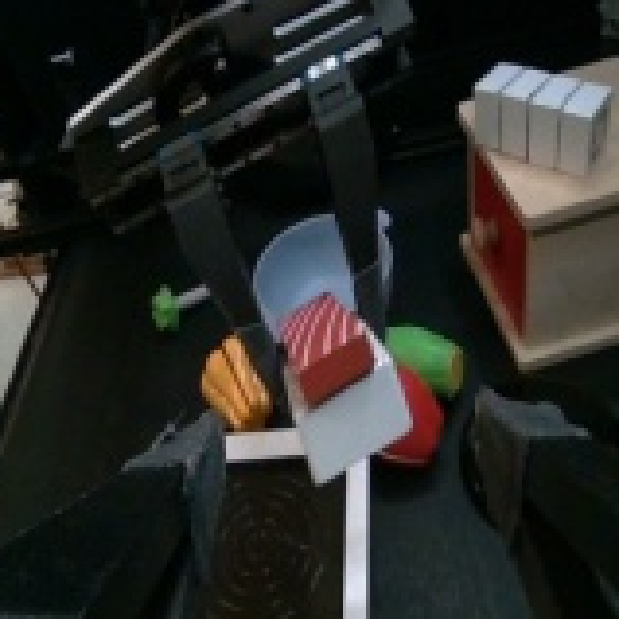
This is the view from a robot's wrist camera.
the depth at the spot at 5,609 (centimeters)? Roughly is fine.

7 cm

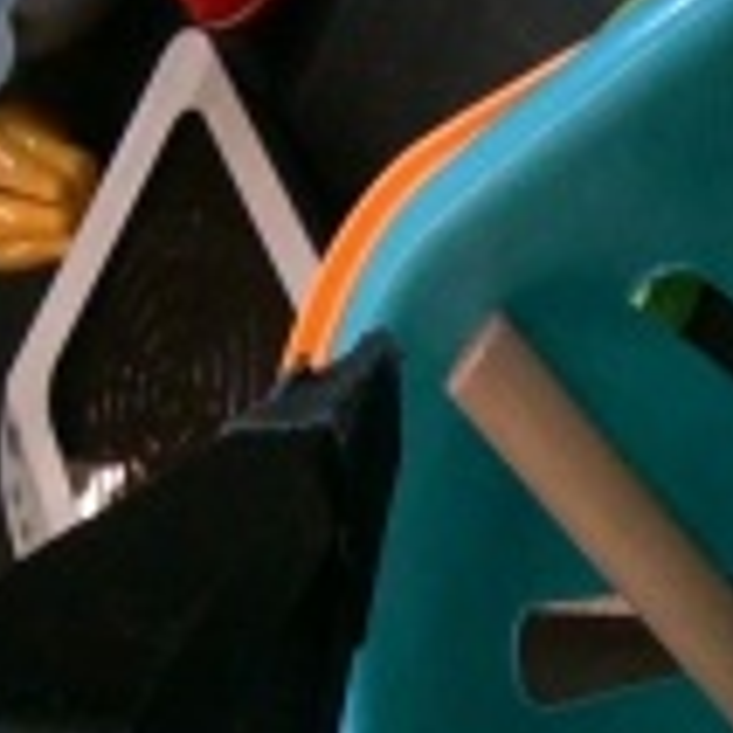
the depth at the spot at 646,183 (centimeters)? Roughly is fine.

17 cm

